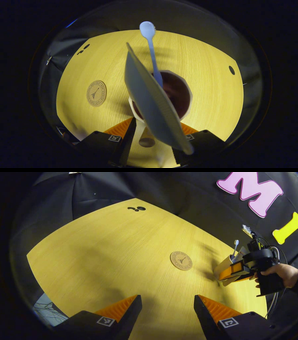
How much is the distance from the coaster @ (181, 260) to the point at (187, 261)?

roughly 1.0 in

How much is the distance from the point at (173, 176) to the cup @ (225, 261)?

roughly 22.1 in

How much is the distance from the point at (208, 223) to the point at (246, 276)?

roughly 18.0 in

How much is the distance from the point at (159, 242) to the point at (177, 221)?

roughly 10.7 in

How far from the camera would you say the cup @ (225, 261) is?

roughly 12.9 in

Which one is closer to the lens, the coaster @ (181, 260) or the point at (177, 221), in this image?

the coaster @ (181, 260)

